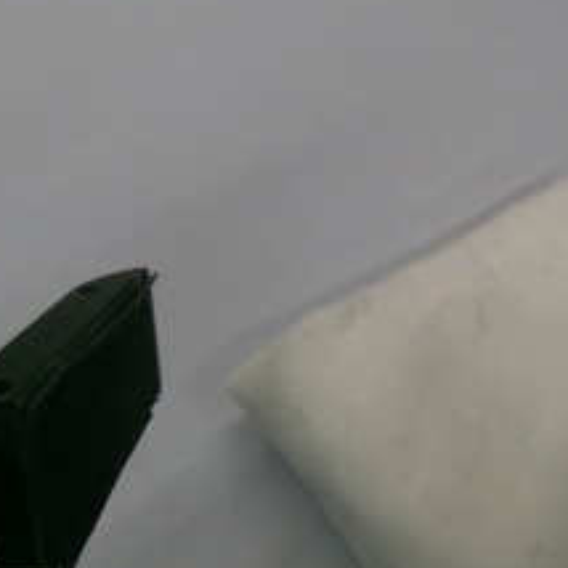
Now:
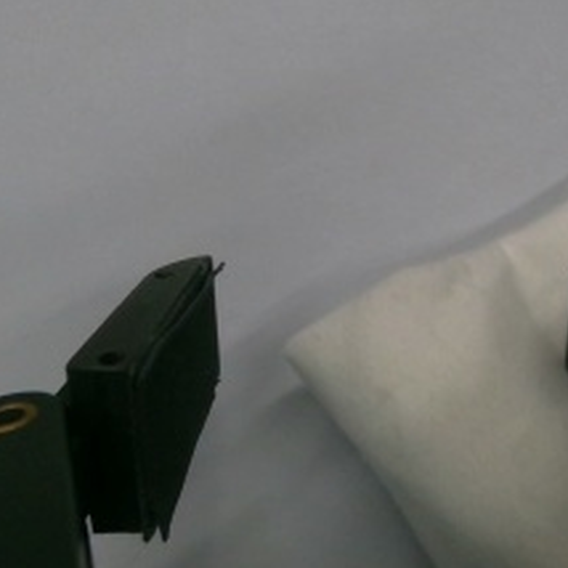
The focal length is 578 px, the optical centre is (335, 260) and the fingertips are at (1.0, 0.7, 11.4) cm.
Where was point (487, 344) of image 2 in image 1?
[387, 366]
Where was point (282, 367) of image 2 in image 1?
[226, 401]
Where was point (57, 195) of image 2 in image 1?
[36, 267]
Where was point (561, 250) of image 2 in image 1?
[455, 279]
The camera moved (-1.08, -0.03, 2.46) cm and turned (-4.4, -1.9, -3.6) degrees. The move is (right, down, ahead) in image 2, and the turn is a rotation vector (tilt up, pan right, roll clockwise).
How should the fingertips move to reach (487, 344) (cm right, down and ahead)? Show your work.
Same point in image 1: (387, 366)
Lens distortion: small
Corrected for the turn = (387, 366) rotated by (4.4, 1.9, 3.6) degrees = (400, 325)
Shift in x = 400 - 487 = -87 px
Pixels from centre = 400 - 335 = 65 px
Depth = (focal length * move right - pixels from centre * move ahead) / shift = (578 * (-1.08) - 65 * 2.46) / (-87) = (-624.24 - 159.9) / (-87) = -784.14 / (-87) = 9.0 cm
Right of the camera = (x - centre x) * depth / focal length = (487 - 335) * 9.0 / 578 = 2.4 cm
Down from the camera = (y - centre y) * depth / focal length = (344 - 260) * 9.0 / 578 = 1.3 cm
Offset = (right, down, depth) - fingertips = (2.4, 1.3, 9.0) - (1.0, 0.7, 11.4) = (1.4, 0.6, -2.4) cm
If I closed now, would that point be between the fingertips? yes
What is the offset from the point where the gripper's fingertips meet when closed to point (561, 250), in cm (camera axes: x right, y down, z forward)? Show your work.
Same point in image 1: (455, 279)
Lens distortion: small
Corrected for the turn = (455, 279) rotated by (4.4, 1.9, 3.6) degrees = (475, 243)
Shift in x = 475 - 561 = -86 px
Pixels from centre = 475 - 335 = 140 px
Depth = (focal length * move right - pixels from centre * move ahead) / shift = (578 * (-1.08) - 140 * 2.46) / (-86) = (-624.24 - 344.4) / (-86) = -968.64 / (-86) = 11.3 cm
Right of the camera = (x - centre x) * depth / focal length = (561 - 335) * 11.3 / 578 = 4.4 cm
Down from the camera = (y - centre y) * depth / focal length = (250 - 260) * 11.3 / 578 = -0.2 cm
Offset = (right, down, depth) - fingertips = (4.4, -0.2, 11.3) - (1.0, 0.7, 11.4) = (3.4, -0.9, -0.1) cm
If I closed now, would that point be between the fingertips? maybe
